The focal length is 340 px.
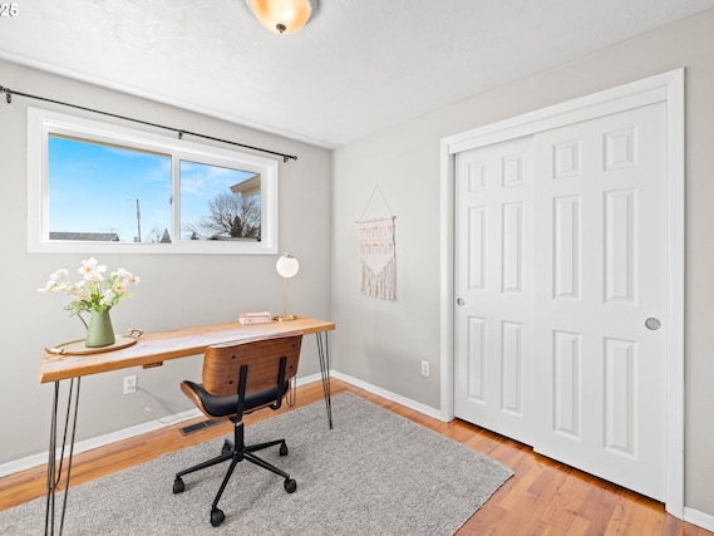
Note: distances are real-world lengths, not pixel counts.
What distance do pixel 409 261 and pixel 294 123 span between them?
1.60m

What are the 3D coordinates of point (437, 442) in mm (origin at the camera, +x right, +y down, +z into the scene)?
(557, 1206, 2366)

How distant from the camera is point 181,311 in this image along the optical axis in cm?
275

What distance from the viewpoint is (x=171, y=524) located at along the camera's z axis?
65.3 inches

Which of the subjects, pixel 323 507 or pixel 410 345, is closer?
pixel 323 507

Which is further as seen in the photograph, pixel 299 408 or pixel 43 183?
pixel 299 408

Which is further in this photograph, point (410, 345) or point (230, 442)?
point (410, 345)

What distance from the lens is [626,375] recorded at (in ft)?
6.14

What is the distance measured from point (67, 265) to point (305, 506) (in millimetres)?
2121

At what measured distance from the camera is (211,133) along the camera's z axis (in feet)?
9.50

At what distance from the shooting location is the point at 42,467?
7.13ft

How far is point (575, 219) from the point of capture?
2.05m

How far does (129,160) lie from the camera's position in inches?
103

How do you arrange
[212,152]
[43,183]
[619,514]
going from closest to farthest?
1. [619,514]
2. [43,183]
3. [212,152]

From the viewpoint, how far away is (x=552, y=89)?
2131 mm

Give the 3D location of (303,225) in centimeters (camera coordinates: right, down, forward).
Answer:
(-55, -44, 354)

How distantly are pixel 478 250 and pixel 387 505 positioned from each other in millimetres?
1741

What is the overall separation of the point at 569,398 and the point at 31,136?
3.68 meters

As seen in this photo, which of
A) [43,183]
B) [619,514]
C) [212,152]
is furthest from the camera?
[212,152]

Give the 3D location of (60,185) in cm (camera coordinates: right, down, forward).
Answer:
(-200, -56, 236)

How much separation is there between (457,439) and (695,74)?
2.47 metres

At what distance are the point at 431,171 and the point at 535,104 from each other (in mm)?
851

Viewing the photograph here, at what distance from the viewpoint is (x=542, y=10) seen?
163 centimetres
